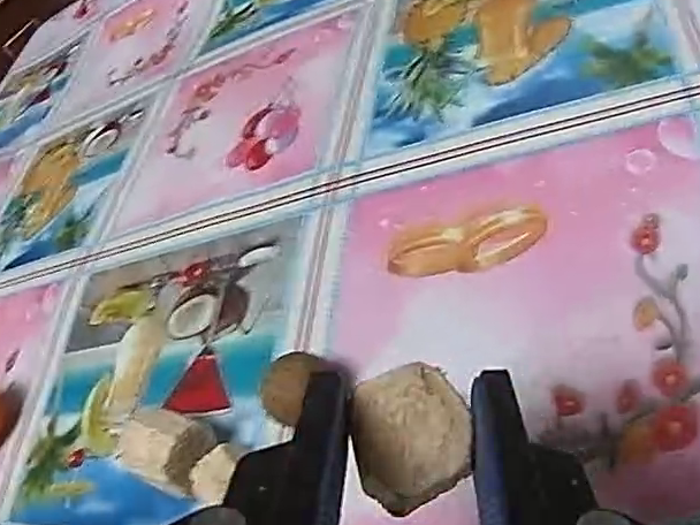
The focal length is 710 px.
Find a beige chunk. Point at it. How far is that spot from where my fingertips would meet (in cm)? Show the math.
Where the fingertips would meet: at (409, 412), depth ≈ 12.9 cm
Beige chunk: at (408, 411), depth ≈ 11.2 cm
Ahead = object depth − fingertip depth = 11.2 − 12.9 = -1.7 cm
Right of the fingertips ≈ 0.0 cm
Down from the fingertips ≈ -0.5 cm
Total distance = √(ahead² + right² + down²) = √((-1.7)² + 0.0² + (-0.5)²) = 1.8 cm
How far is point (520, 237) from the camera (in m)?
0.218
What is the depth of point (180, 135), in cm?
37.1
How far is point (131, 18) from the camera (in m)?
0.537
